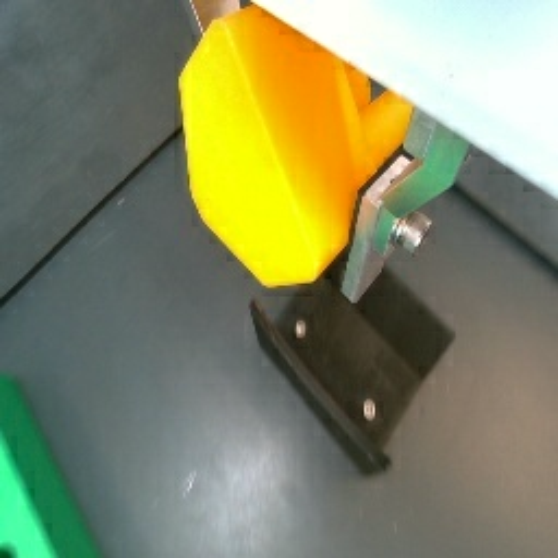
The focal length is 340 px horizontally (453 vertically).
> From where this photo was taken, how far away is the spot at column 256, row 508? Answer in a sentence.
The spot at column 256, row 508 is at a depth of 10.5 inches.
> Q: distance between the spot at column 535, row 343 and the spot at column 236, row 138? Reply in plain English.
Straight-line distance, the spot at column 535, row 343 to the spot at column 236, row 138: 12.2 inches.
> I want to know how far the spot at column 410, row 177 is from the spot at column 426, row 395. Answer in a sentence.
distance from the spot at column 410, row 177 to the spot at column 426, row 395 is roughly 8.9 inches
> Given 2 inches, is the spot at column 236, row 138 nearer the camera than that? (Y/N)
N.
> Estimate the distance from the camera to the spot at column 277, row 382. Answer in a sentence.
Relative to the camera, the spot at column 277, row 382 sits at a depth of 11.7 inches.
> Report the point-to-point distance between the spot at column 395, row 421 and the spot at column 256, row 508. Answer in a sentence.
Going straight from the spot at column 395, row 421 to the spot at column 256, row 508 covers 4.8 inches.
